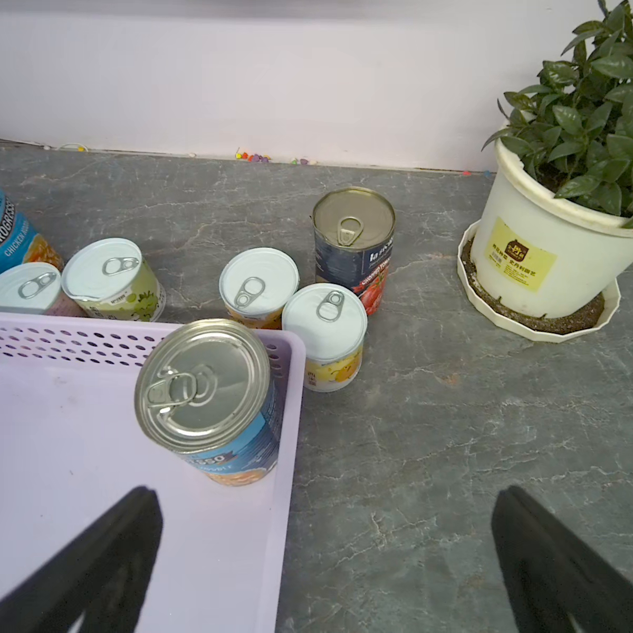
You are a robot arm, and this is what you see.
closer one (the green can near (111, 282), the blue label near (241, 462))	the blue label
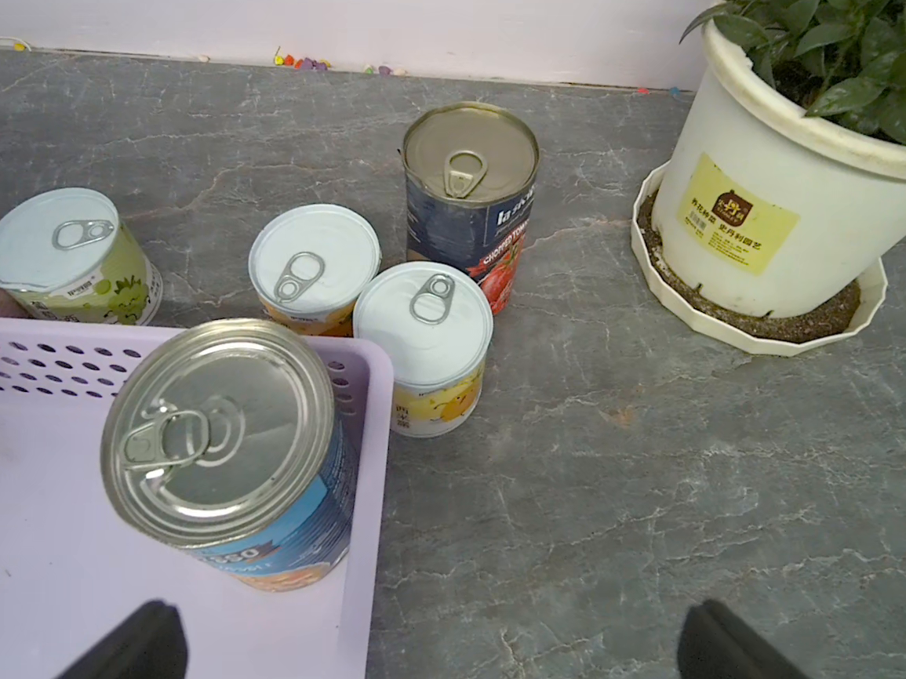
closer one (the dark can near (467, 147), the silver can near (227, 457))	the silver can
